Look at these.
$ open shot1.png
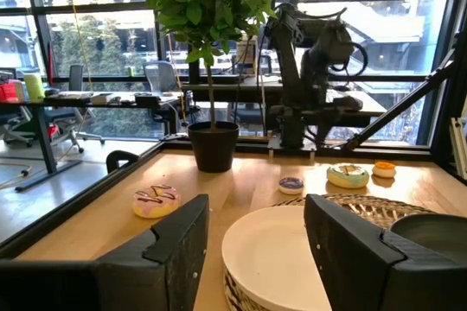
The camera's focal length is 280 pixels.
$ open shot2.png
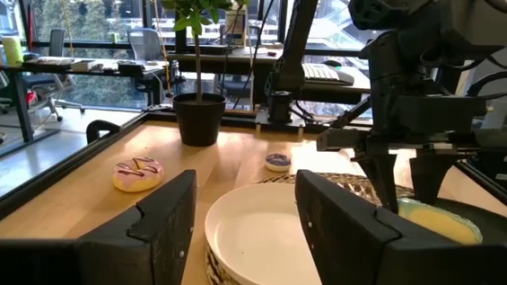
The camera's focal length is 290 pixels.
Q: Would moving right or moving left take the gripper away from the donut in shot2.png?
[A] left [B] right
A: B
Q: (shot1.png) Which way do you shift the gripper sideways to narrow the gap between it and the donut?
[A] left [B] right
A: A
